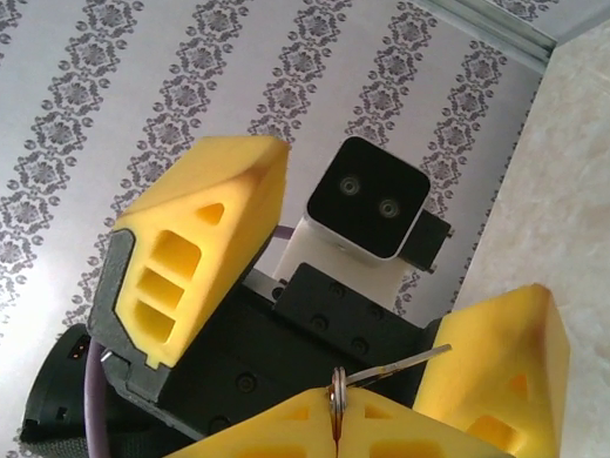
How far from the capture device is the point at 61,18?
26.05 inches

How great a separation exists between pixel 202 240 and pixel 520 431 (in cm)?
7.8

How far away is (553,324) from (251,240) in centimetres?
7.2

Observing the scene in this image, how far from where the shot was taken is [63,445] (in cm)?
19.9

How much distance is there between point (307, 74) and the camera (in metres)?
0.707

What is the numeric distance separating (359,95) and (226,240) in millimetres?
662

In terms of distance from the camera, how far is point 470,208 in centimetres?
74.2

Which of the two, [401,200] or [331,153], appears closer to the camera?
[401,200]

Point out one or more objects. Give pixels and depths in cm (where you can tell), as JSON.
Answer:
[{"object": "small ring", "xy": [338, 391]}, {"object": "key", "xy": [402, 362], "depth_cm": 13.8}]

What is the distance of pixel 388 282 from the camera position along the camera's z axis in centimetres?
18.8

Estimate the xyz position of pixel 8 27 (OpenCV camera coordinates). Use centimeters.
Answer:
(-40.4, -27.5, 65.4)

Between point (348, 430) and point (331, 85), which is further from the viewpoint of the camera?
point (331, 85)

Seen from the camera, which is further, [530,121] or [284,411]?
[530,121]

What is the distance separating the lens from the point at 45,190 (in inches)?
26.11

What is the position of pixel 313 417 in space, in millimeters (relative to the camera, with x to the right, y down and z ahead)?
(2, 32, 78)

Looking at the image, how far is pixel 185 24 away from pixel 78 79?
6.73 inches

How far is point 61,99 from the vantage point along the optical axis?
664mm

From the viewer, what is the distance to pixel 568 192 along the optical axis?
509 millimetres
